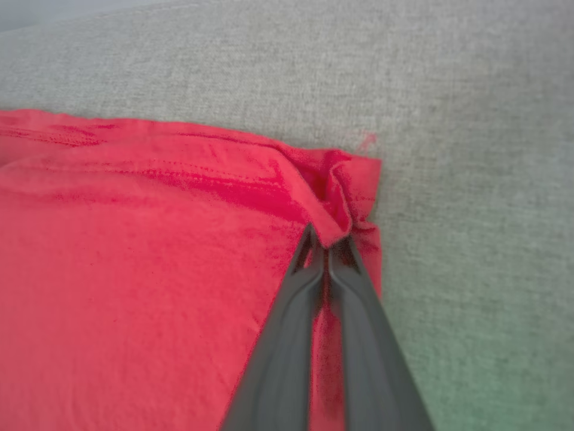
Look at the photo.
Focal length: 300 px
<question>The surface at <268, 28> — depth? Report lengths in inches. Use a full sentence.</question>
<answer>The camera sees the surface at <268, 28> at a depth of 5.3 in.</answer>
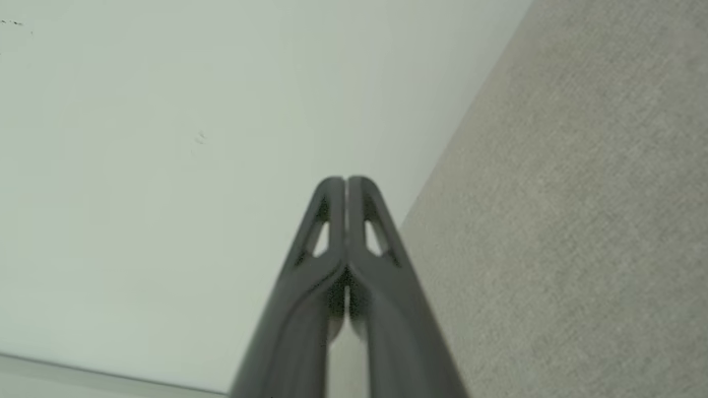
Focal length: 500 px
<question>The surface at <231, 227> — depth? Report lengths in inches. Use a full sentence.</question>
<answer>The camera sees the surface at <231, 227> at a depth of 30.4 in.</answer>
